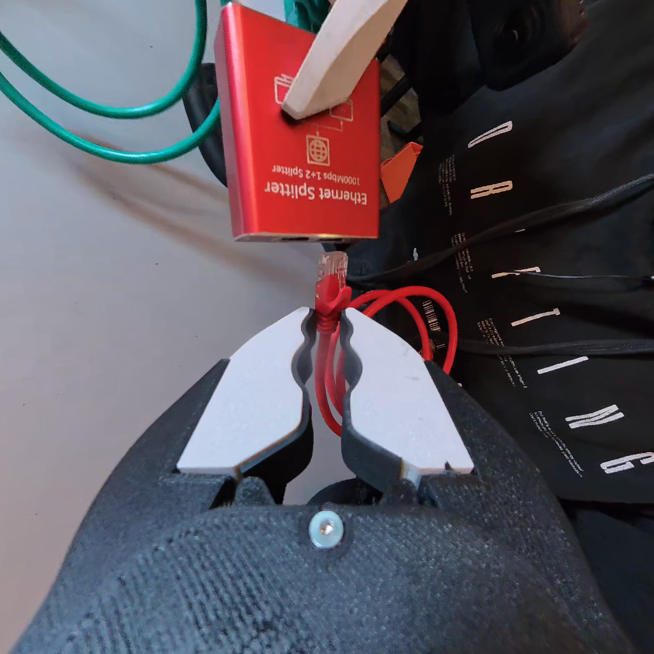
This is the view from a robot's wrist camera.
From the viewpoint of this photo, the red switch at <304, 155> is 99 millimetres away.
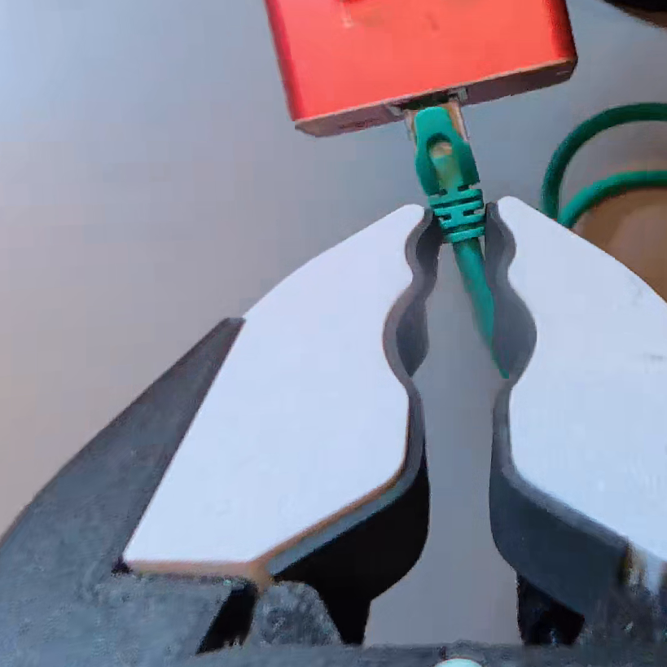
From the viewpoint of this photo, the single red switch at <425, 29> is 117 millimetres away.
